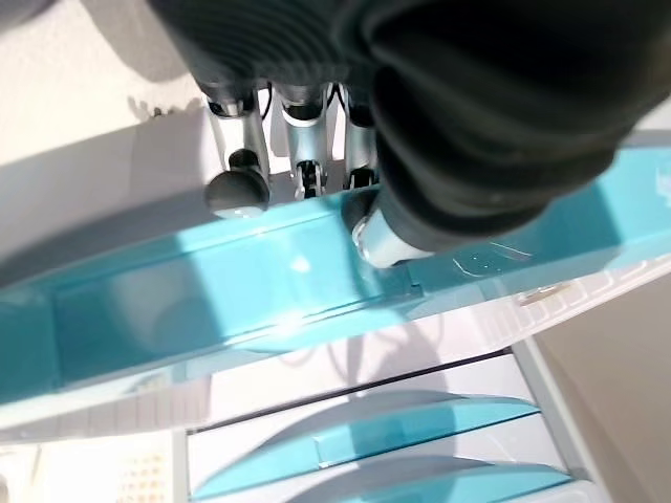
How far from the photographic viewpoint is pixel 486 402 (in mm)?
379

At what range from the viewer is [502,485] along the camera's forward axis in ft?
1.116

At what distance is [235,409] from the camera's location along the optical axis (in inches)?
16.72

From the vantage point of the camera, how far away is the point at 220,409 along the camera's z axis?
0.428 meters

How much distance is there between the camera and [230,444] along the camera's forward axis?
0.407m

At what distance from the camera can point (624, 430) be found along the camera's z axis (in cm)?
35.7

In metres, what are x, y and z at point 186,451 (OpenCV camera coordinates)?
(-0.185, 0.223, 0.415)

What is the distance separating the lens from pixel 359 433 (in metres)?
0.379

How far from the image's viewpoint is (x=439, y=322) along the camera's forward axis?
0.429 metres

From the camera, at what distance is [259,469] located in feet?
1.265
